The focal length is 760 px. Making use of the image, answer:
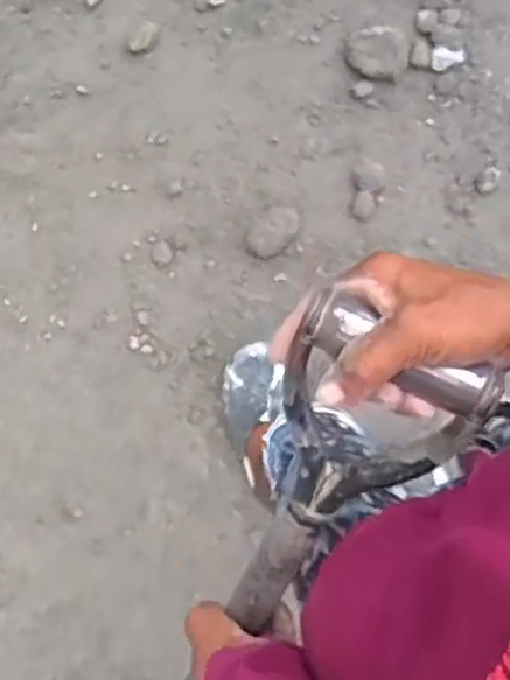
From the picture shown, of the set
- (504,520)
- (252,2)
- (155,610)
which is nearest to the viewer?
(504,520)

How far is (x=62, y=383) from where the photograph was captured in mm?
1415

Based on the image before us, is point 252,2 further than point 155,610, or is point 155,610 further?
point 252,2

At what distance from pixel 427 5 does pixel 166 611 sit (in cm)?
128.4

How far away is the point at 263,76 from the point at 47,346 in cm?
69.1

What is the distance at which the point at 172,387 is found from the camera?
4.616 feet

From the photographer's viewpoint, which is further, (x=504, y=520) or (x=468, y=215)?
(x=468, y=215)

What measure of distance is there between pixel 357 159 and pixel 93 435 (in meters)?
0.721

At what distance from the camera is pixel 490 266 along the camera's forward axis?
1.470m

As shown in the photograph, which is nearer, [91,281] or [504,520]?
[504,520]

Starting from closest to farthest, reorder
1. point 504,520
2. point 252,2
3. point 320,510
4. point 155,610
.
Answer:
point 504,520 < point 320,510 < point 155,610 < point 252,2

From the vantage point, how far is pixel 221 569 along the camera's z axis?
4.559 feet

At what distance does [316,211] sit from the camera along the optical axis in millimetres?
1463

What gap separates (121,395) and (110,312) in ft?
0.513

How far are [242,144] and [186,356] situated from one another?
17.20 inches

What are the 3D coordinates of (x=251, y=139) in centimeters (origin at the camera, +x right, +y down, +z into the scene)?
(-0.7, -40.5, 148.4)

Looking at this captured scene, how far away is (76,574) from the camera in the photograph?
1.378 m

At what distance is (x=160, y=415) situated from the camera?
140.3 centimetres

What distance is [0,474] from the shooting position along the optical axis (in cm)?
138.7

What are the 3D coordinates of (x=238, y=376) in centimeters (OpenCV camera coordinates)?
(-2.7, 5.6, 131.7)

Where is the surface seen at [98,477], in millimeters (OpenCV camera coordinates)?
(-274, 234, 1390)

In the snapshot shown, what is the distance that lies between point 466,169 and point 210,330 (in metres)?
0.600

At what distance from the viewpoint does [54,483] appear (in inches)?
54.56
